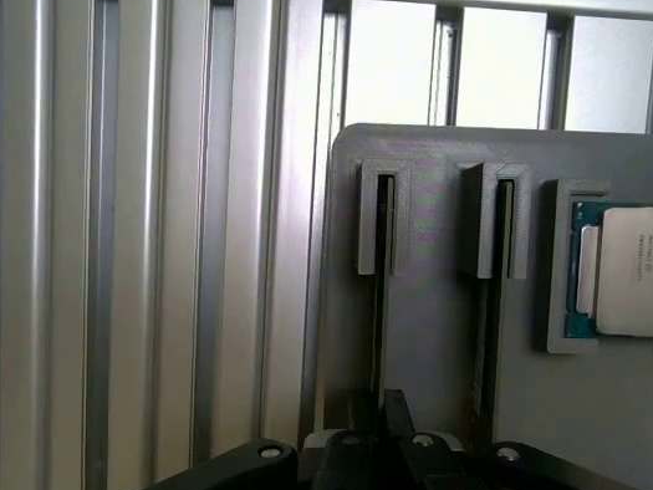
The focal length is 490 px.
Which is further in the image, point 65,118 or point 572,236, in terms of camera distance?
point 65,118

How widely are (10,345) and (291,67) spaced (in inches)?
5.57

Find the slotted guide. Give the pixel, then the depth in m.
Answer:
[382, 214], 0.151 m

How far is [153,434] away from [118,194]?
8.8cm

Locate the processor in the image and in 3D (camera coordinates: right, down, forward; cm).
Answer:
(651,270), at (10.2, 0.8, 15.1)

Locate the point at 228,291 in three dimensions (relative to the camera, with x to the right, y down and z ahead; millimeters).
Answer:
(-35, 17, 176)

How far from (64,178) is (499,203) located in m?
0.148

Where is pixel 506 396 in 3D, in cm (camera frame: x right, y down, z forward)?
(6.3, 5.2, 16.6)

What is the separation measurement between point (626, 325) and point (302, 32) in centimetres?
14.5

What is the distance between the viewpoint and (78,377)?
176 millimetres

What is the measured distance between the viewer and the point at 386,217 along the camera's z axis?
150 millimetres

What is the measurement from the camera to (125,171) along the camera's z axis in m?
0.175

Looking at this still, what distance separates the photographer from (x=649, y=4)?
17.2 centimetres

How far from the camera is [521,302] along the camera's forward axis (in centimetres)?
16.4

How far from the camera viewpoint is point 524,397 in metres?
0.166

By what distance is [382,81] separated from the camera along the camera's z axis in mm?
174

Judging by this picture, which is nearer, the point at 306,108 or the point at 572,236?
the point at 572,236

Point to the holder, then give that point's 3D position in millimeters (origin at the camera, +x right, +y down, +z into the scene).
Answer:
(559, 277), at (74, 11, 154)

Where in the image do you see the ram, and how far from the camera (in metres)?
(377, 335), 0.159 metres

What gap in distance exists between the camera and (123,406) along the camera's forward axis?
0.176m
